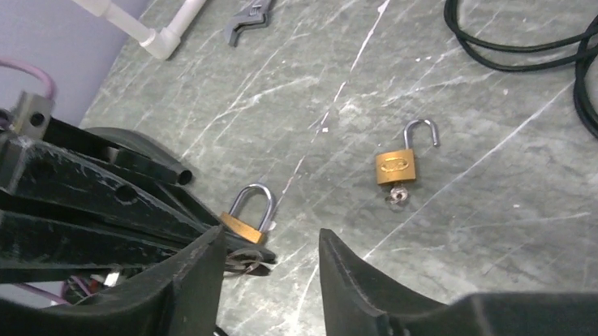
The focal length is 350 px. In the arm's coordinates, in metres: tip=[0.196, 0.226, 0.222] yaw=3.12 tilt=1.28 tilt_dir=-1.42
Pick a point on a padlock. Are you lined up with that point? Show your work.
Padlock: at (396, 171)
Going straight down, the gripper lands at: (395, 282)
Error right in the image ≈ 0.015 m
Error up in the image ≈ 0.101 m
Image right, in the arm's axes = (cos(yaw), sin(yaw)) = (cos(3.12), sin(3.12)) = (-1.000, 0.022)
Image up, in the arm's axes = (-sin(yaw), cos(yaw)) = (-0.022, -1.000)
Move = error right × image right + error up × image up = 0.015 × (-1.000, 0.022) + 0.101 × (-0.022, -1.000) = (-0.017, -0.101) m
Goal = tip + move = (0.196, 0.226) + (-0.017, -0.101) = (0.179, 0.125) m
Distance to move = √((-0.017)² + (-0.101)²) = 0.102 m
Lined up (within 0.02 m)? 0.102 ≥ 0.02, so no
